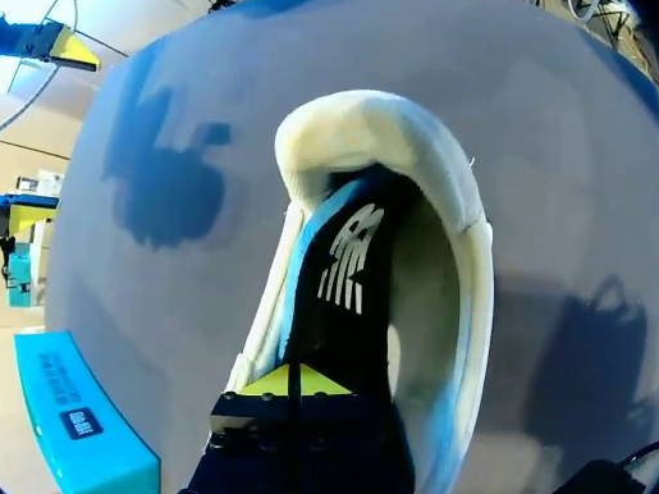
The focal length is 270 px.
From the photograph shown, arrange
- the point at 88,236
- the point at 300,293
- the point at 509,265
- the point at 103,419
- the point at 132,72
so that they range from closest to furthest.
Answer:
the point at 300,293, the point at 509,265, the point at 103,419, the point at 88,236, the point at 132,72

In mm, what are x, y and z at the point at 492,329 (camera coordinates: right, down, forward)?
(99, 47, 136)

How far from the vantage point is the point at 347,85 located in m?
0.19

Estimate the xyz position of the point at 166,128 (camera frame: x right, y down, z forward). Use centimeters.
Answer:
(-19.1, -14.9, 26.3)

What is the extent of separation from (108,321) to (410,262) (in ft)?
1.24

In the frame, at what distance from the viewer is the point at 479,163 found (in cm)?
15.0

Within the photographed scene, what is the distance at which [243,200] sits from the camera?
205 millimetres

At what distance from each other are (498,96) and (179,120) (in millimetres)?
317

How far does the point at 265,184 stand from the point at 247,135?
0.184 feet

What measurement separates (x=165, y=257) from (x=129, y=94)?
37.5cm

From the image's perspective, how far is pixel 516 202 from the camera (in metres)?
0.14

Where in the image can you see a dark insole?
(351, 269)

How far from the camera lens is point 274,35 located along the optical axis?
22.5 centimetres

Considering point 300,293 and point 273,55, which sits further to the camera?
point 273,55

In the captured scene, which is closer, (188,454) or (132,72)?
(188,454)

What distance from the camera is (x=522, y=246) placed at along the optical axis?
0.14 metres

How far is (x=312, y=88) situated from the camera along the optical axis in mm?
197

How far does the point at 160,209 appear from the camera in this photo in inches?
9.60
